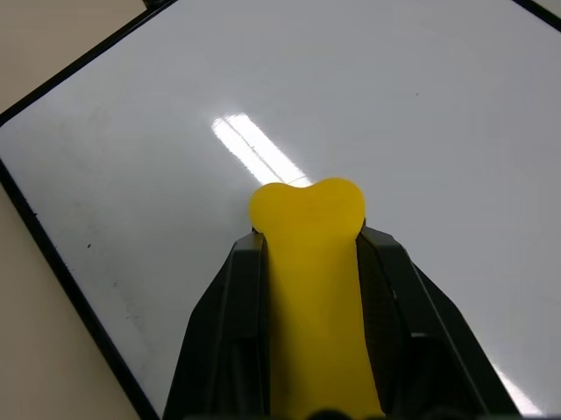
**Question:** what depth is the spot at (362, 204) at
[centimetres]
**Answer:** 9.6

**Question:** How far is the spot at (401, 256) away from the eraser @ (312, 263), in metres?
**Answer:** 0.023

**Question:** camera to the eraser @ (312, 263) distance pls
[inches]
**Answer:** 3.6

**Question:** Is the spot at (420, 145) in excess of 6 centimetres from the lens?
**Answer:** yes

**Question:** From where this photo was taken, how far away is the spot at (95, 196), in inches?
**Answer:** 5.2

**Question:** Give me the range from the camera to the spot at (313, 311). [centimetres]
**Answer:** 8.7

